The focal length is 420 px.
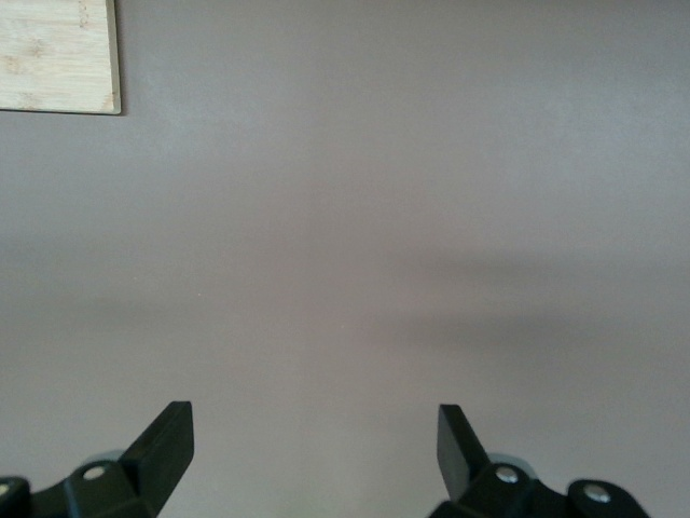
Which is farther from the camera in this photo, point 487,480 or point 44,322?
point 44,322

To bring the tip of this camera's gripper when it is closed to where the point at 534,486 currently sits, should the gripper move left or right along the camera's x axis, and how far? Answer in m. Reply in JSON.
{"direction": "right", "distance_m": 0.055}

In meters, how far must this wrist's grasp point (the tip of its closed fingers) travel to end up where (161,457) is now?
0.06

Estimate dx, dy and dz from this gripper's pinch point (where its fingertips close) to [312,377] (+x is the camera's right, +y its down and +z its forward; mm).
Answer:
(-38, 99, 407)

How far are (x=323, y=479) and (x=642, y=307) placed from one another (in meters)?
0.50

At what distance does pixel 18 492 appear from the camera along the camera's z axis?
0.325 feet

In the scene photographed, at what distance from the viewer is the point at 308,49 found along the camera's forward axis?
1.570ft

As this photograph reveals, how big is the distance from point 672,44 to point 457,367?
1.511ft

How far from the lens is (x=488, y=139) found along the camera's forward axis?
500mm

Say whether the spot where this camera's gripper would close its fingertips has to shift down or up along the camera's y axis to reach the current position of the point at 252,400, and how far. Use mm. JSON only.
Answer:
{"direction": "down", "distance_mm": 135}

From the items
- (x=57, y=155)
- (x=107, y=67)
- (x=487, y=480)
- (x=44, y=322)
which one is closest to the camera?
(x=487, y=480)

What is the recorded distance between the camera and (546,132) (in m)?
0.50

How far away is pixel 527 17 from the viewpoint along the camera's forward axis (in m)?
0.47

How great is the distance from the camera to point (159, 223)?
0.52 metres

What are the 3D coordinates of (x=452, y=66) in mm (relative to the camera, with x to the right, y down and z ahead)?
(121, -226, 482)

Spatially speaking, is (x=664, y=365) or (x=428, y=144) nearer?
(x=428, y=144)

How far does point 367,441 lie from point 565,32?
1.893 feet

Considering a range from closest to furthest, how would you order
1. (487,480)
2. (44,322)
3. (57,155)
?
(487,480) → (57,155) → (44,322)

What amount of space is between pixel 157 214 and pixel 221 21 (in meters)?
0.24

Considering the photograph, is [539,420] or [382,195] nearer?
[382,195]

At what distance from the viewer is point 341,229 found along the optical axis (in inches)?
20.69

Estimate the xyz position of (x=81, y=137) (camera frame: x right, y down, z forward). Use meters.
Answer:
(-0.323, -0.149, 0.501)

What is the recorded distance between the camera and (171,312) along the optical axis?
1.807 ft

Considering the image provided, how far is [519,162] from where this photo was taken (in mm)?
506

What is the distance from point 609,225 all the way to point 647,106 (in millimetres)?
144

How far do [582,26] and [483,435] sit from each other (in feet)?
1.75

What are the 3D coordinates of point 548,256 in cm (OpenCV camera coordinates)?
(25.7, -0.6, 53.2)
